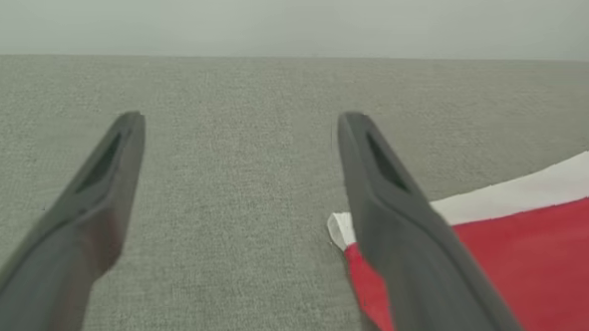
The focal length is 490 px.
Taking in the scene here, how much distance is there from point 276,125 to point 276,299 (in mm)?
137

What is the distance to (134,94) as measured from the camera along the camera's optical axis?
342mm

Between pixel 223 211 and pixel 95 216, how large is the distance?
0.180 meters

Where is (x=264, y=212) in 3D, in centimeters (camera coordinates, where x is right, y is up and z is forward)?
(-1.6, -2.5, 26.2)

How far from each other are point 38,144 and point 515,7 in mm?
595

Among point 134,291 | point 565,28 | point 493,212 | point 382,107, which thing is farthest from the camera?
point 565,28

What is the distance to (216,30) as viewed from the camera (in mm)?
556

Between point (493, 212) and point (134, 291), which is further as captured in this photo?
point (493, 212)

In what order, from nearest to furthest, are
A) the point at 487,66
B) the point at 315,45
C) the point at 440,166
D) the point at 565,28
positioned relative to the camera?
1. the point at 440,166
2. the point at 487,66
3. the point at 315,45
4. the point at 565,28

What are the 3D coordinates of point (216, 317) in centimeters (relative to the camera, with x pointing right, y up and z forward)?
(-3.4, -6.5, 21.4)

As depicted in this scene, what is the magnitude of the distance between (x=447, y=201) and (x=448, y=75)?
0.190 metres

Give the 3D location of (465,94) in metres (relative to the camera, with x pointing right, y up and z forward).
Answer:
(0.138, 0.059, 0.408)

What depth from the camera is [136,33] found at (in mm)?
533

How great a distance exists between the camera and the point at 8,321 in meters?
0.061

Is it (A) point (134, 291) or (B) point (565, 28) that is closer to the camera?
(A) point (134, 291)

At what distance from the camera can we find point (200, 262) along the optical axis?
0.233 metres

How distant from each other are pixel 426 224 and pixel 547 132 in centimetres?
33.5

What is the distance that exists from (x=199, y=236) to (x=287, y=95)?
15.7 centimetres

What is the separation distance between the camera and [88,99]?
12.95 inches

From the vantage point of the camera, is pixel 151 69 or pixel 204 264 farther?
pixel 151 69

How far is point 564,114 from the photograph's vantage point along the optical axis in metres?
0.400

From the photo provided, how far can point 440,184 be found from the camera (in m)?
0.298

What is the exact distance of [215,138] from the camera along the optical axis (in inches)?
12.12
